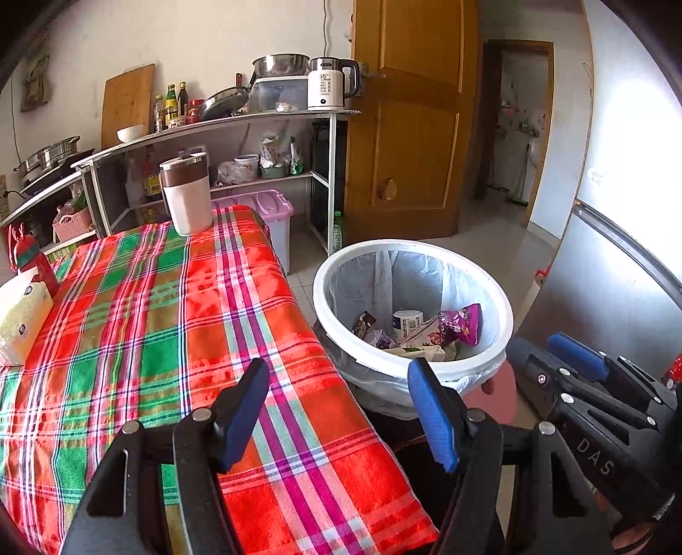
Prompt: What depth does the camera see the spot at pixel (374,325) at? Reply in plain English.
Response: In this image, the depth of the spot at pixel (374,325) is roughly 40.2 cm.

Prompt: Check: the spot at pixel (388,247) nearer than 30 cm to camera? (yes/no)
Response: no

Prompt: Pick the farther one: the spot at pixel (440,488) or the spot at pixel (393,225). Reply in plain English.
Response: Depth comparison of the spot at pixel (440,488) and the spot at pixel (393,225): the farther is the spot at pixel (393,225).

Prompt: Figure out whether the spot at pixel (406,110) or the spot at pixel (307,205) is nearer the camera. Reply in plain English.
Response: Of the spot at pixel (307,205) and the spot at pixel (406,110), the camera is closer to the spot at pixel (406,110).

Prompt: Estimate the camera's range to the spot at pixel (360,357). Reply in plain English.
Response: The estimated depth of the spot at pixel (360,357) from the camera is 22.2 cm.

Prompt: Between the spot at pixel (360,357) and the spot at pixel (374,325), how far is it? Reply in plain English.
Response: The direct distance between the spot at pixel (374,325) and the spot at pixel (360,357) works out to 18.4 cm.

